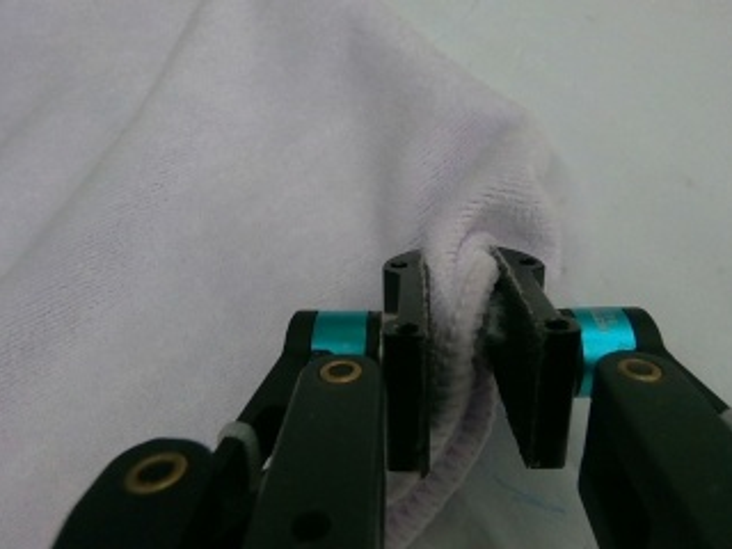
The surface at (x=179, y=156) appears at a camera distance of 149 mm.
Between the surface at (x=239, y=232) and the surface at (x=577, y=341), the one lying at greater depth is the surface at (x=239, y=232).
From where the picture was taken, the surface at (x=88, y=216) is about 149 mm away.
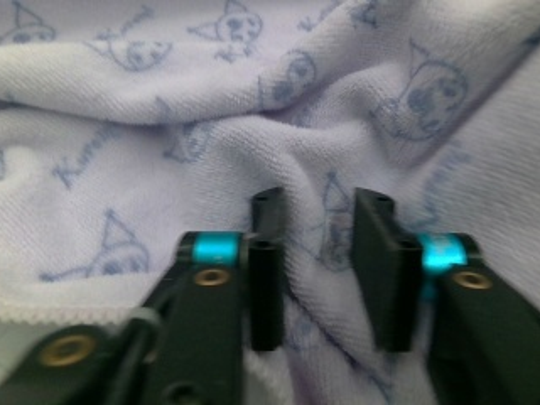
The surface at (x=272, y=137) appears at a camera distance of 118 mm.
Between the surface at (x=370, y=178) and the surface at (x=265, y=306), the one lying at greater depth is the surface at (x=370, y=178).
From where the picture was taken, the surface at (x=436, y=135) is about 121 mm away.
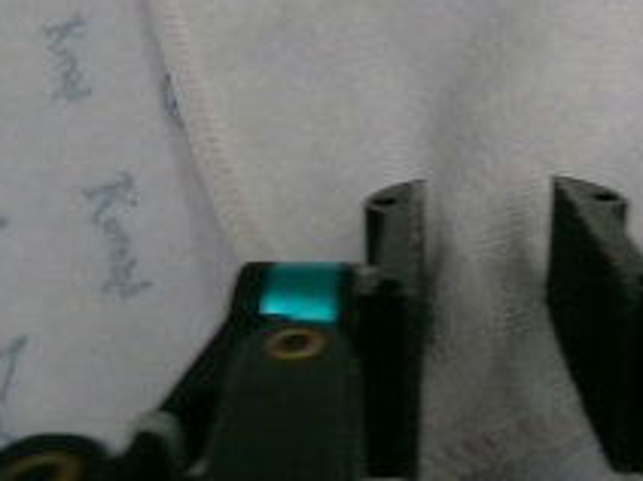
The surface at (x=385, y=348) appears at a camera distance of 78 mm.
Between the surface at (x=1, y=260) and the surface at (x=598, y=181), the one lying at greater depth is the surface at (x=1, y=260).
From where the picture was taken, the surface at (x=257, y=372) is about 67 mm away.
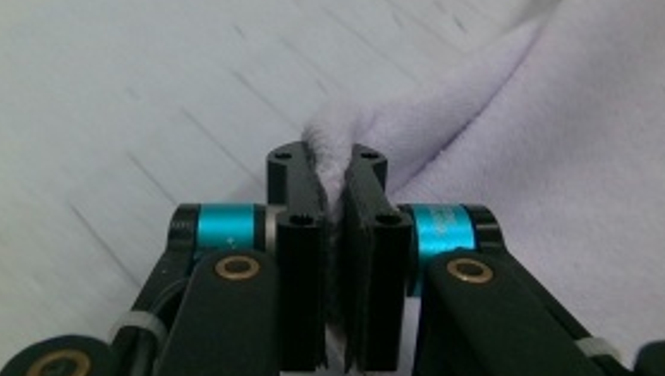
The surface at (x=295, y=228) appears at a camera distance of 80 mm.
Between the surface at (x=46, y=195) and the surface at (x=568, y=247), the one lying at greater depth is the surface at (x=568, y=247).
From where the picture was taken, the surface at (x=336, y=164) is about 107 mm away.
